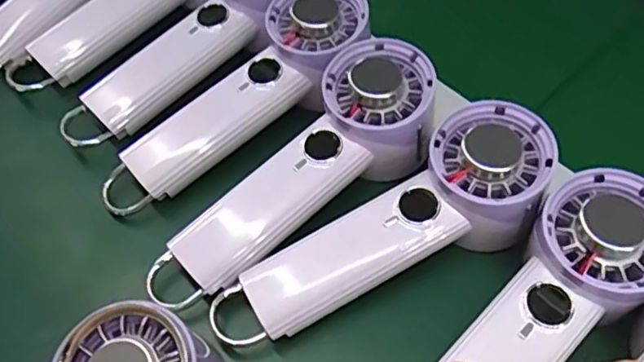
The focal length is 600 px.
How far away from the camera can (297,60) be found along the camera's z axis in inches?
14.36

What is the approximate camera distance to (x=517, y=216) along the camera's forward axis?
303 millimetres

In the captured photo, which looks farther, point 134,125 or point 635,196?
point 134,125

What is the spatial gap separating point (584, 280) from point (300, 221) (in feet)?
0.473

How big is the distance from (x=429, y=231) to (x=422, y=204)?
0.047 ft

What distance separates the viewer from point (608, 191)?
11.62 inches

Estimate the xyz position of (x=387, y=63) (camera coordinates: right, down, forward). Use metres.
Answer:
(0.038, -0.068, 0.347)

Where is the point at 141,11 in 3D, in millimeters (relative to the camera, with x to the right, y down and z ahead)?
(-126, -119, 419)

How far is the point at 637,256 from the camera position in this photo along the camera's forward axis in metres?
0.277

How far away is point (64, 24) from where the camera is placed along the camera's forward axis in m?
0.411

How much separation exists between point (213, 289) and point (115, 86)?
0.153 meters

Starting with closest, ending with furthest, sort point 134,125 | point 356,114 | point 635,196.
1. point 635,196
2. point 356,114
3. point 134,125

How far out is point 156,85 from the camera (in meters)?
0.381

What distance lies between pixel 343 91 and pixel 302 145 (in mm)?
38

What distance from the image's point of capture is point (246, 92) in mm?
364

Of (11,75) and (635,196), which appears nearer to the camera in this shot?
(635,196)

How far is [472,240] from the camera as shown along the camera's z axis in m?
0.327

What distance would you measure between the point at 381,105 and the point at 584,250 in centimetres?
12.6

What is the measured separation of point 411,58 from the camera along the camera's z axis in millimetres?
342

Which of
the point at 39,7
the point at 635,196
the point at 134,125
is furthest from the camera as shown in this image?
the point at 39,7

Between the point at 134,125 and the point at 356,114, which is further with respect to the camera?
the point at 134,125

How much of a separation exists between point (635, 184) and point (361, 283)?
0.467 feet

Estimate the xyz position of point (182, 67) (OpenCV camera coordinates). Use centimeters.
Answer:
(-9.1, -7.4, 38.9)
